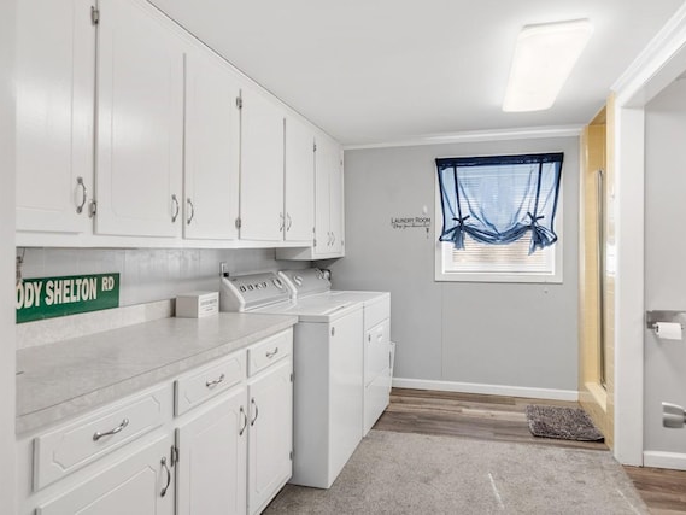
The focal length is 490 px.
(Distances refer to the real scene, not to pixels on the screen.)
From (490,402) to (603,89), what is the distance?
2572 millimetres

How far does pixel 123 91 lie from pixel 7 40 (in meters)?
0.92

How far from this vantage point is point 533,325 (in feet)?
14.1

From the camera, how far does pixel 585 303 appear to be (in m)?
4.02

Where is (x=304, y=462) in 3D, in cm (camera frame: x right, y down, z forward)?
(-21, 114, 275)

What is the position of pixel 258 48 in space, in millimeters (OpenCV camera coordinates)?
(-422, -1043, 2469)

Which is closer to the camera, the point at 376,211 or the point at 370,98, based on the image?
the point at 370,98

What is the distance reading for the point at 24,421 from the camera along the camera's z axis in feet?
3.65

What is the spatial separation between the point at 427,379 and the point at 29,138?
3.84m

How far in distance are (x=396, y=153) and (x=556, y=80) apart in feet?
6.58

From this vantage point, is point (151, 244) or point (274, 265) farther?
point (274, 265)

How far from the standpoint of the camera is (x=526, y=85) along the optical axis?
2.84 meters

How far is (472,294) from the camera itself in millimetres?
4448

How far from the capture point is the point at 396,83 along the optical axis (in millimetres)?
2980

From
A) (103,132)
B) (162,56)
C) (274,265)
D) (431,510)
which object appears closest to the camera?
(103,132)

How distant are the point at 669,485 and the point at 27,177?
3.37 metres

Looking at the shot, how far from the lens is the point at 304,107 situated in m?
3.46

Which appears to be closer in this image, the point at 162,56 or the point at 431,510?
the point at 162,56

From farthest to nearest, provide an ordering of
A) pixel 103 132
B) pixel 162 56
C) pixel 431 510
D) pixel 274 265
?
pixel 274 265 → pixel 431 510 → pixel 162 56 → pixel 103 132

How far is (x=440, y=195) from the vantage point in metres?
4.49

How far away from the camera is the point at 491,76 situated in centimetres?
286

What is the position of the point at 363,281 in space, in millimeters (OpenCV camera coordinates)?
(197, 232, 4738)

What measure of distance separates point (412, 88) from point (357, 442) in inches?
91.0
